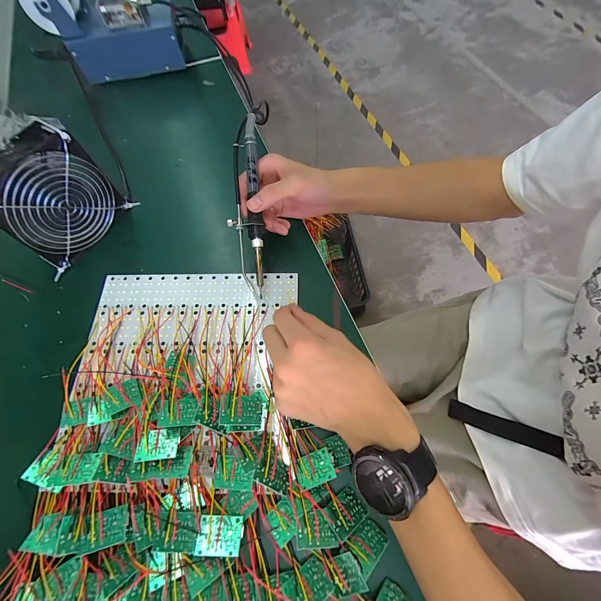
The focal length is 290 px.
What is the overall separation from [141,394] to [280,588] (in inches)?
8.13

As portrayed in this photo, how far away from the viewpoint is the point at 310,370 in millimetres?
226

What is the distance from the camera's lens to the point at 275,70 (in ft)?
6.18

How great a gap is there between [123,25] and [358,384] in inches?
26.74

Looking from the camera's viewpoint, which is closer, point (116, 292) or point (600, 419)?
point (600, 419)

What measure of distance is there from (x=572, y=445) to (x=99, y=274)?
551mm

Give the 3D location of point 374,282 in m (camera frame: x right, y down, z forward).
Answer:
(0.301, -0.074, 1.159)

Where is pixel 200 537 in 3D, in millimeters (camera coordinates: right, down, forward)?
(-81, 191, 230)

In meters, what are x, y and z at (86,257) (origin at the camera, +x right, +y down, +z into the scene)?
(-0.278, -0.056, 0.370)

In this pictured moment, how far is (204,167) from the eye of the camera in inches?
17.45

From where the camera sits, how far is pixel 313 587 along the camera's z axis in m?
0.23

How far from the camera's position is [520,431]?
356mm

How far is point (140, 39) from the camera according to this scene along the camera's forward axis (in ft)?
1.55

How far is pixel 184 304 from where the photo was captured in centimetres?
34.0

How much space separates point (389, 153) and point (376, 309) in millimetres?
928

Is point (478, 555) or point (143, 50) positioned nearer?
point (478, 555)

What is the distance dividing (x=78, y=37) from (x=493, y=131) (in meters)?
1.82

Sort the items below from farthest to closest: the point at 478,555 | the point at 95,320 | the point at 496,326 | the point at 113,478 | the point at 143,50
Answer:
the point at 143,50 → the point at 496,326 → the point at 95,320 → the point at 113,478 → the point at 478,555

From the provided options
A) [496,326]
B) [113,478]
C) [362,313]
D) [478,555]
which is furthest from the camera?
[362,313]

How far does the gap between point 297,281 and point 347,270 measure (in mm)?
861

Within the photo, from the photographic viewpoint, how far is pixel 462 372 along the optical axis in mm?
406

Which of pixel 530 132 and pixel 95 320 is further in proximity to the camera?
pixel 530 132

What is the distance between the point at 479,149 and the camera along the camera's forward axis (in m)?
1.50
